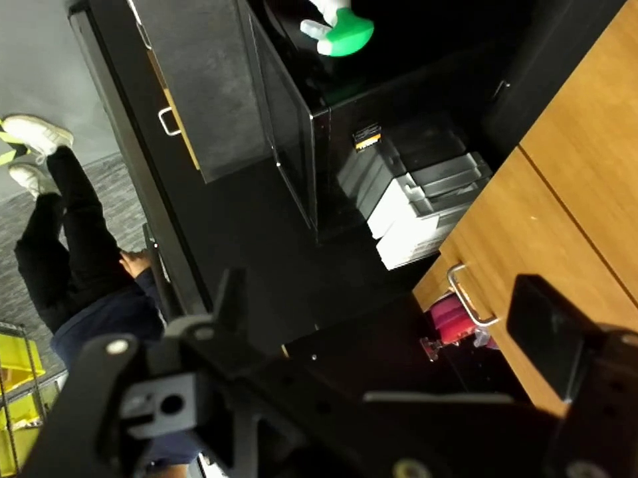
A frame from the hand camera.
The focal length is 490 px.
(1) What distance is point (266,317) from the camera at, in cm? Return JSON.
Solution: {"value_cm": 123.0}
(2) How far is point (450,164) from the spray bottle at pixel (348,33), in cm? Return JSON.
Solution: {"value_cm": 49.7}
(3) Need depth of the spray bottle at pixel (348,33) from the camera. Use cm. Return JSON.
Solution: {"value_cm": 64.7}
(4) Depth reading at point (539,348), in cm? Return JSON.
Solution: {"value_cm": 14.7}
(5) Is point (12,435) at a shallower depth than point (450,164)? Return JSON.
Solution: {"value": false}
